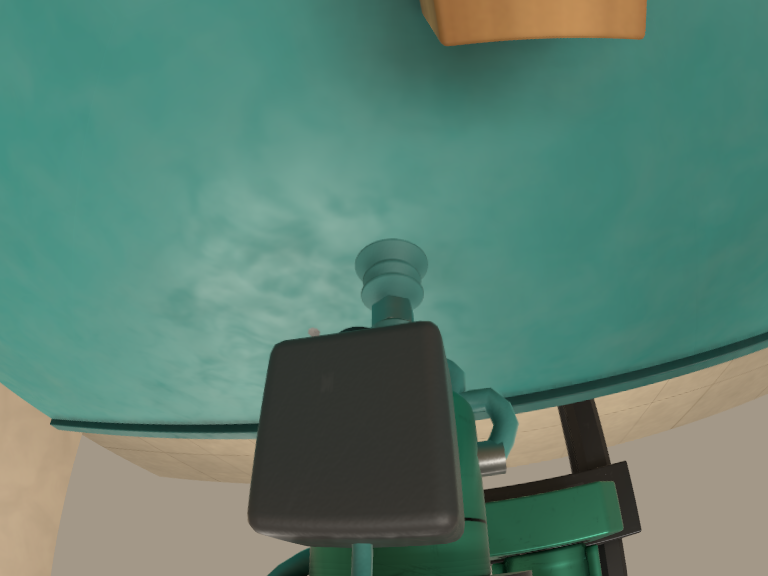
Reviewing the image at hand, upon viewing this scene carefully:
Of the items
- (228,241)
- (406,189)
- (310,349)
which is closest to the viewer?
(310,349)

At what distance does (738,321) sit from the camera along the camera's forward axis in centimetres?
25.6

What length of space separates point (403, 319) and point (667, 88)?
0.15m

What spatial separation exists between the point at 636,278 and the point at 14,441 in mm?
3235

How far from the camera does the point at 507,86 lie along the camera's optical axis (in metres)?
0.13

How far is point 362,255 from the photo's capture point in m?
0.13

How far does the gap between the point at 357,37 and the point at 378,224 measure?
8.7 cm

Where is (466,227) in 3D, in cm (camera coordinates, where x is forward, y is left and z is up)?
(18.5, -3.9, 2.9)

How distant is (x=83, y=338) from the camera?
26.0cm

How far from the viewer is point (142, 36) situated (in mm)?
109

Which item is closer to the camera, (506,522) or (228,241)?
(228,241)

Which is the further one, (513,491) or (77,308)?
(513,491)

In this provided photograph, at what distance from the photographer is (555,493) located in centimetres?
51.8

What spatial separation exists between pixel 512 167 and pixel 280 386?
0.14 meters

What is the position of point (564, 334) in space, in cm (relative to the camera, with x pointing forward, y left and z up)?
(25.6, -12.5, -3.2)

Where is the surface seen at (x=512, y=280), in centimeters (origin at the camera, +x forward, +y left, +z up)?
(21.4, -7.1, 0.4)

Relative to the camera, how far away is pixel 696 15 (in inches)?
3.80

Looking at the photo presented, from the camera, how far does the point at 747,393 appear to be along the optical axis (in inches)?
104.58

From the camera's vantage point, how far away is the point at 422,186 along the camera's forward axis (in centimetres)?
16.8

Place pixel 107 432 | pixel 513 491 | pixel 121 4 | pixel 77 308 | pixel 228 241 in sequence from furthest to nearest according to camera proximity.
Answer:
pixel 513 491, pixel 107 432, pixel 77 308, pixel 228 241, pixel 121 4

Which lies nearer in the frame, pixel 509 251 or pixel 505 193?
pixel 505 193

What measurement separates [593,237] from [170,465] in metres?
4.51

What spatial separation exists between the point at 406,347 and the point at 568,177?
0.14m
